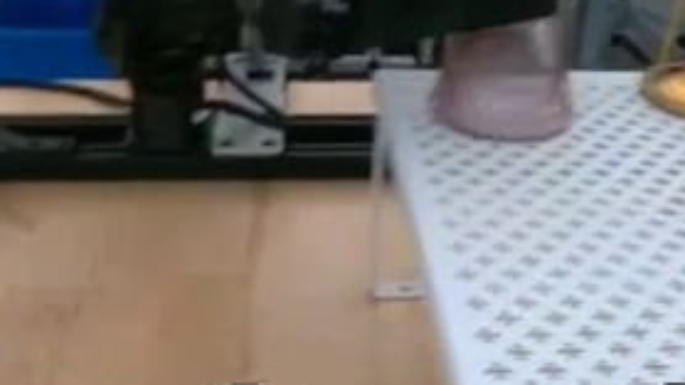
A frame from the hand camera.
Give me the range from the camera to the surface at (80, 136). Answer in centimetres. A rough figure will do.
About 61 centimetres.
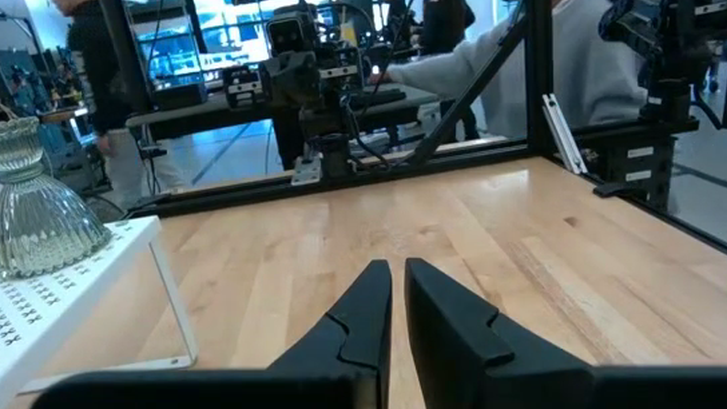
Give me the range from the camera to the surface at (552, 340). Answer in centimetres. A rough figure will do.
About 34 centimetres.
